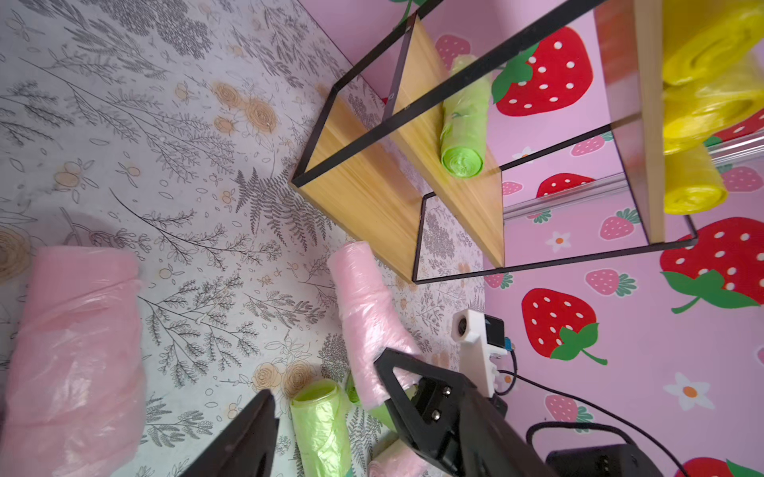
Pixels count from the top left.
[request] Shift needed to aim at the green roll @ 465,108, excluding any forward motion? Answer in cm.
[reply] Move the gripper 10.0 cm right and 8.4 cm up.
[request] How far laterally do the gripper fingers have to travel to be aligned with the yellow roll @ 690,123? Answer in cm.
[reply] About 24.0 cm right, I think.
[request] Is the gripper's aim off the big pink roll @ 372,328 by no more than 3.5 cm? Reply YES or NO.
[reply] NO
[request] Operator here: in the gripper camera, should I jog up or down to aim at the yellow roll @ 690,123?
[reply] Up, toward the yellow roll @ 690,123.
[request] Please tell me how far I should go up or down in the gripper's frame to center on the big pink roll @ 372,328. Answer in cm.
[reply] The up/down offset of the big pink roll @ 372,328 from the tool axis, in the tool frame, is 8.0 cm down.
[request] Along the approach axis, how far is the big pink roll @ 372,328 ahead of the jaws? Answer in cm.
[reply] About 11.9 cm along the axis.
